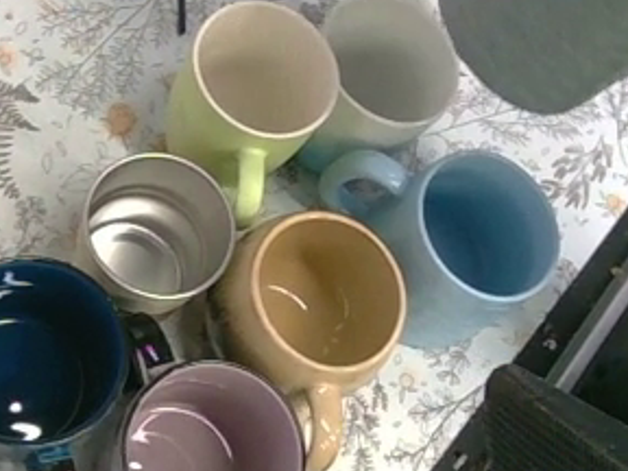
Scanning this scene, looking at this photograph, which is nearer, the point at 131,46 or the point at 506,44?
the point at 506,44

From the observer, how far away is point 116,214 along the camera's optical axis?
499mm

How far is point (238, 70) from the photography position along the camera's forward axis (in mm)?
525

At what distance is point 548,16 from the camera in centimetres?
40.9

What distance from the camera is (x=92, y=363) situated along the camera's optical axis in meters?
0.480

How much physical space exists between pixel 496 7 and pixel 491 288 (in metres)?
0.197

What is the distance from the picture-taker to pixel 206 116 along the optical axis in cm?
48.3

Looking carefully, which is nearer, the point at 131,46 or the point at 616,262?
the point at 131,46

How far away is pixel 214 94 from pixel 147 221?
0.086 meters

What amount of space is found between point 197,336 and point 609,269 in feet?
1.017

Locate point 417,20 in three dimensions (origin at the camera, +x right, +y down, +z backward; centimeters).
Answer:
(5.9, -12.7, -56.6)

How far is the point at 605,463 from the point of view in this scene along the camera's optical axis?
104 millimetres

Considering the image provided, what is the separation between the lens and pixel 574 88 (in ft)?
1.410

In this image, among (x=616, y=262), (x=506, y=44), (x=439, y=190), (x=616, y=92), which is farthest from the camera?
(x=616, y=92)

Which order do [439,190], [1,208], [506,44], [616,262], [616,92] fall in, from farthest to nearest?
[616,92] → [616,262] → [439,190] → [1,208] → [506,44]

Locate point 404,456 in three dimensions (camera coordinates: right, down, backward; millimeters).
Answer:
(52, 131, -562)

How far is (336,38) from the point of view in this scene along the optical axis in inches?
22.03

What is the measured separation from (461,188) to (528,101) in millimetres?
125

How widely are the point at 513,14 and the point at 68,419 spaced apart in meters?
0.295

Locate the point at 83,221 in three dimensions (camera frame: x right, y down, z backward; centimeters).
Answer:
(-11.2, -0.7, -44.7)

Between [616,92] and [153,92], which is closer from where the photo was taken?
[153,92]

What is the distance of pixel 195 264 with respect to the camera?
1.630ft

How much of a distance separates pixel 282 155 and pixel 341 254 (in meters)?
0.062
